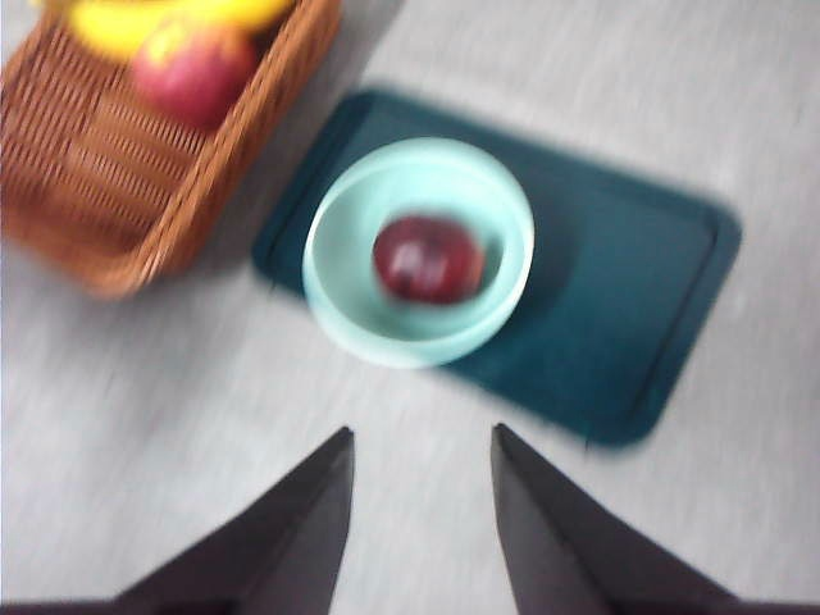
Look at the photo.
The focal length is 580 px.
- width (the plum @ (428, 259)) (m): 0.060
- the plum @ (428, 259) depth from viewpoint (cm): 29.5
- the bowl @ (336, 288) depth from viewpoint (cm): 32.2
